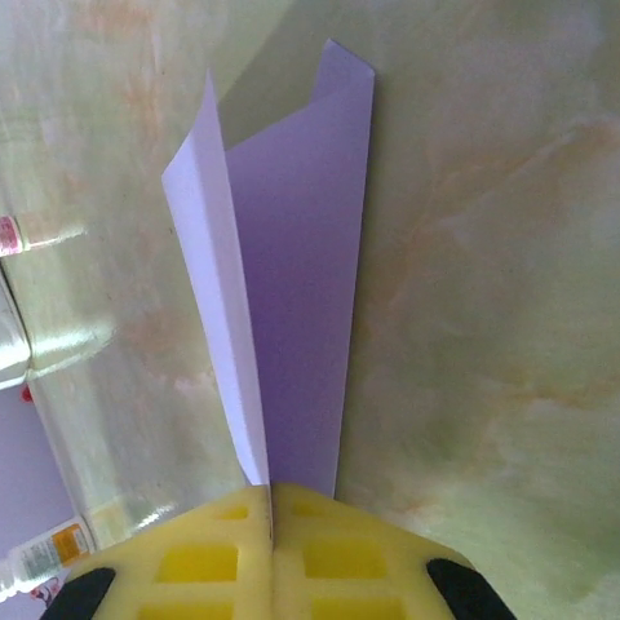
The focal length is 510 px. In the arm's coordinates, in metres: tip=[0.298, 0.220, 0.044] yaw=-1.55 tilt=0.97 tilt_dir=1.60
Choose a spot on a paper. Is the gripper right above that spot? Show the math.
Paper: at (292, 196)
Where the gripper would land: (388, 441)
Gap right in the picture ≈ -0.017 m
Gap up in the picture ≈ 0.052 m
Picture right, in the arm's axes = (cos(yaw), sin(yaw)) = (cos(-1.55), sin(-1.55)) = (0.021, -1.000)
Picture up, in the arm's axes = (-sin(yaw), cos(yaw)) = (1.000, 0.021)
Move = gap right · picture right + gap up · picture up = -0.017 · (0.021, -1.000) + 0.052 · (1.000, 0.021) = (0.052, 0.018) m
Target = tip + move = (0.298, 0.220) + (0.052, 0.018) = (0.350, 0.238) m
Distance to move = √(0.052² + 0.018²) = 0.055 m
Lined up (within 0.02 m)? 0.055 ≥ 0.02, so no
